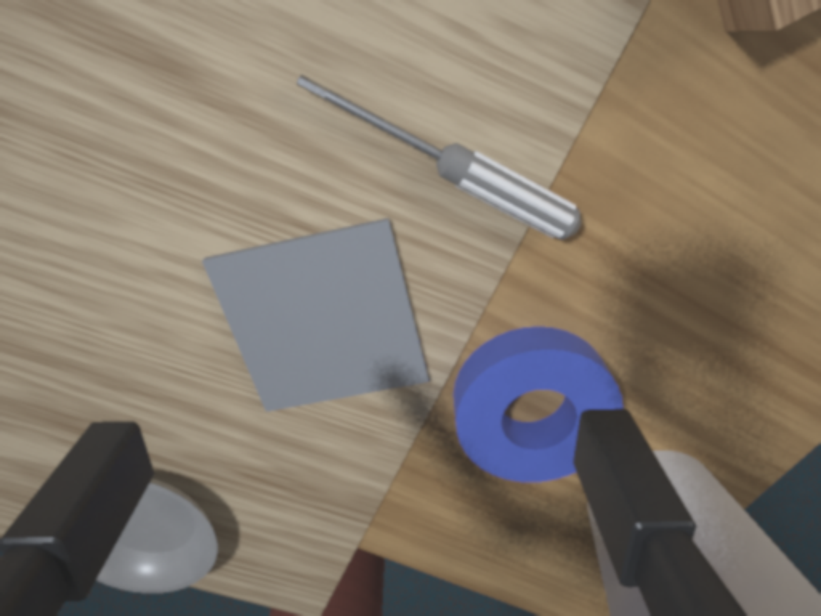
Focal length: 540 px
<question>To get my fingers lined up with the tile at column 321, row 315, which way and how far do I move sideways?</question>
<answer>Left: 2.6 cm</answer>
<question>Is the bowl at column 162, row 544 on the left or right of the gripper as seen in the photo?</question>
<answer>Left</answer>
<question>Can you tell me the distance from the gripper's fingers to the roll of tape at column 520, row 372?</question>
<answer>Around 12.5 cm</answer>
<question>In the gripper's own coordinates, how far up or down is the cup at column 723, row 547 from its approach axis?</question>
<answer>Down: 10.2 cm</answer>
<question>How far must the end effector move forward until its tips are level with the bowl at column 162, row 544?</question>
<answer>Around 11.4 cm</answer>
